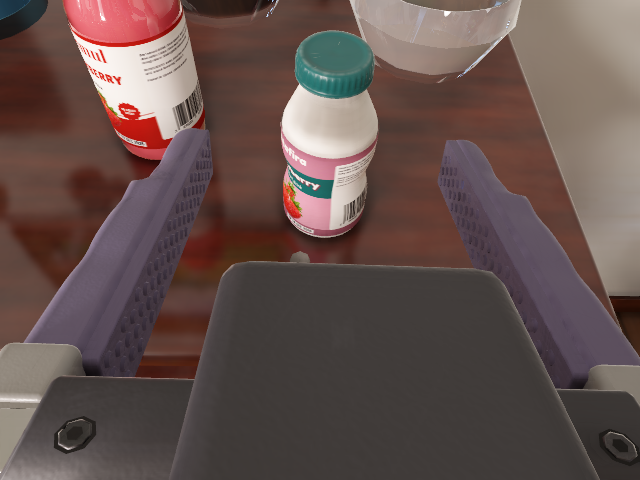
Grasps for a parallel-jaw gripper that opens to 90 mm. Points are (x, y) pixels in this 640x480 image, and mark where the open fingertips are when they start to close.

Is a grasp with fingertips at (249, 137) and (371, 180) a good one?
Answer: No

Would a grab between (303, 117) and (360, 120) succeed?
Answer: No

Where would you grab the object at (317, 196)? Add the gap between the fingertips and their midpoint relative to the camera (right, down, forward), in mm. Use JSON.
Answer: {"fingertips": [[264, 113], [399, 124]], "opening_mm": 61, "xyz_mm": [5, -55, 214]}

